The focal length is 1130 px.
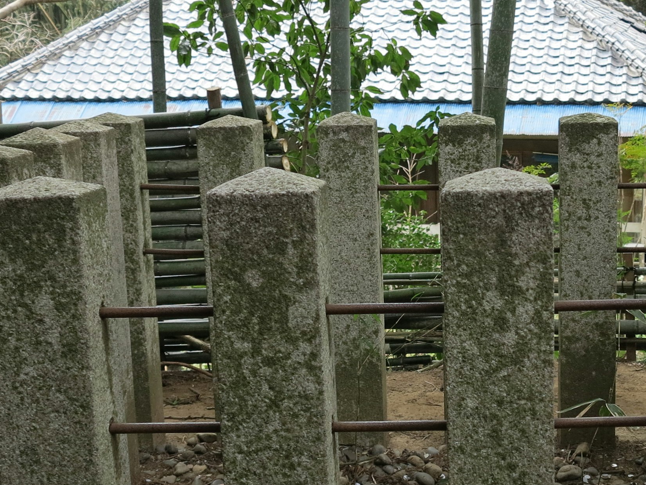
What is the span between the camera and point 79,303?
7.46 ft

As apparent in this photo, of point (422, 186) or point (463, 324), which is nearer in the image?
point (463, 324)

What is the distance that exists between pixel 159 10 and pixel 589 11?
9.38 metres

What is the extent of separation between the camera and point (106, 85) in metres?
14.3

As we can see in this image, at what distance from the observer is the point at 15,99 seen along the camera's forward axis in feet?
46.2

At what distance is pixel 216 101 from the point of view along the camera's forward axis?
6853 mm

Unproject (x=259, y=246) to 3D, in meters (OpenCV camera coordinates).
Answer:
(-0.12, 0.01, 2.20)

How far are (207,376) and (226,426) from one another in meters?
3.81

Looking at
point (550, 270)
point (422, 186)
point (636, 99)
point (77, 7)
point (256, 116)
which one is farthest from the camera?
point (77, 7)

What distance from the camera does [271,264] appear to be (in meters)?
2.19

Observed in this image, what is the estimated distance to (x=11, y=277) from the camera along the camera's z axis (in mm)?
2289

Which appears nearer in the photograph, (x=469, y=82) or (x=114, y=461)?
(x=114, y=461)

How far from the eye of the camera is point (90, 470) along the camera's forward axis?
7.55ft

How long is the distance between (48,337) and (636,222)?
13288 millimetres

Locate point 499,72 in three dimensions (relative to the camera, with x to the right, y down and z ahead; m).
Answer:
(0.78, -0.75, 5.05)

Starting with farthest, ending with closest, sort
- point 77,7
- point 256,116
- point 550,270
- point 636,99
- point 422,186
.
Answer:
point 77,7 → point 636,99 → point 256,116 → point 422,186 → point 550,270

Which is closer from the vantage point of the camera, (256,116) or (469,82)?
(256,116)

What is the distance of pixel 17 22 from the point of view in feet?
63.1

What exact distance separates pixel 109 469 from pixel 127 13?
14.4m

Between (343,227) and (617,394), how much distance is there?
6.01ft

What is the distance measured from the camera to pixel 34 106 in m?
14.2

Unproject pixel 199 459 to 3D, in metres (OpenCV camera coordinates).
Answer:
(-0.53, 0.93, 4.90)

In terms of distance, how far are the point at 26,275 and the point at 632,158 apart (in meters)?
8.11
